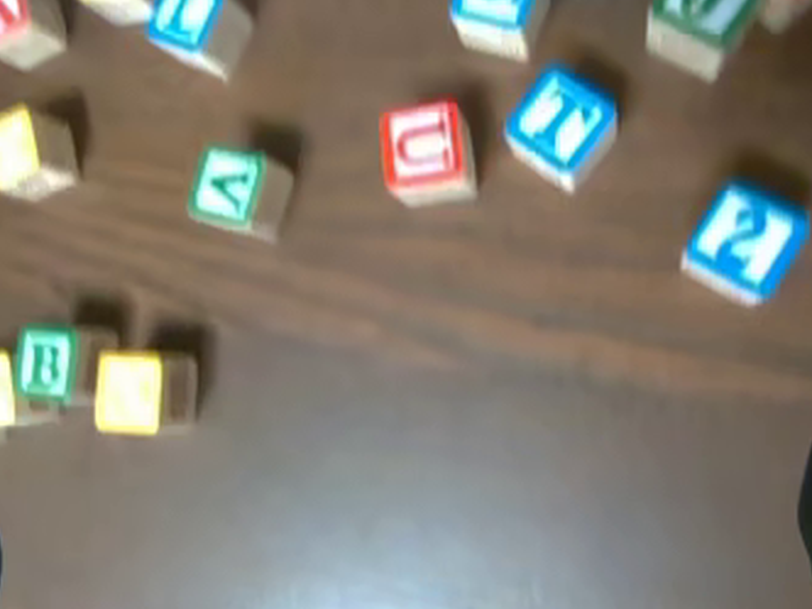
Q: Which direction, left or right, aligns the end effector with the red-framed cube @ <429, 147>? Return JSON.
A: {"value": "right"}
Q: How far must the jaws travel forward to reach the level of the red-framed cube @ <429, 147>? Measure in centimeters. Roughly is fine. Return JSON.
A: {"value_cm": 21}
